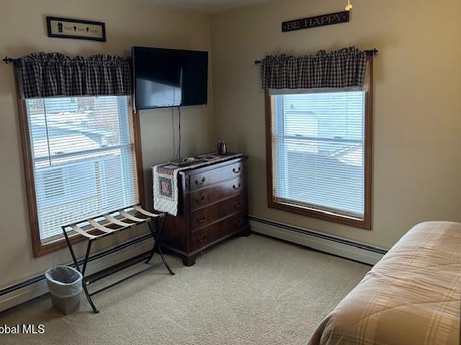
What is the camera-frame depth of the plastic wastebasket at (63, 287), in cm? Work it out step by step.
Edges: (64, 265), (64, 314)
Real size parallel to the image plane ≈ 36.8 cm
Apparent size = 314 − 265 = 49 px
Focal length ≈ 380 px
Distance = focal length × real size ÷ apparent size = 380 × 36.8 ÷ 49 = 285.4 cm
